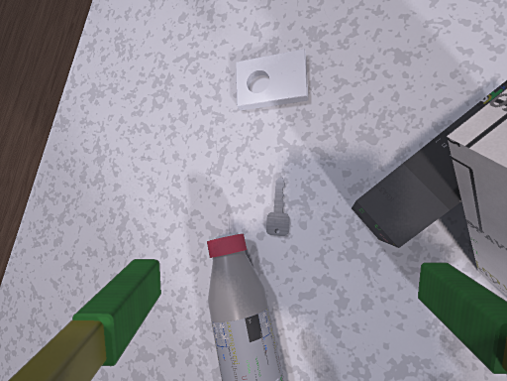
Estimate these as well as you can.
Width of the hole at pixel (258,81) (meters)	0.021 meters
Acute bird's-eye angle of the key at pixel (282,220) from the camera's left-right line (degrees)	85 deg
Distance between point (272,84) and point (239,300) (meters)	0.174 meters
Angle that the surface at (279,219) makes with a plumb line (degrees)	90 deg
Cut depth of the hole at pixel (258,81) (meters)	0.009 meters
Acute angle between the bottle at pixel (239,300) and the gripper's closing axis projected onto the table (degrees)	77 deg
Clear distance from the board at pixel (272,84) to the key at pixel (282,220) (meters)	0.065 meters
